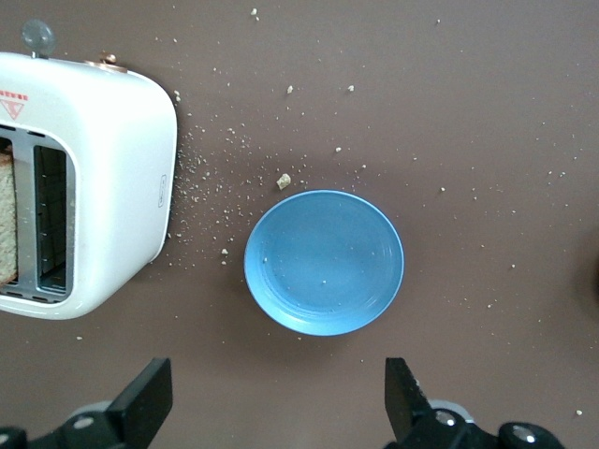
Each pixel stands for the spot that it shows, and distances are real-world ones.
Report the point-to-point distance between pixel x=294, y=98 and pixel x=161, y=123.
About 146 mm.
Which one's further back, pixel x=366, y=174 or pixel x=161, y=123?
Pixel x=366, y=174.
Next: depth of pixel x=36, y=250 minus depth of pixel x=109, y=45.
About -87 mm.
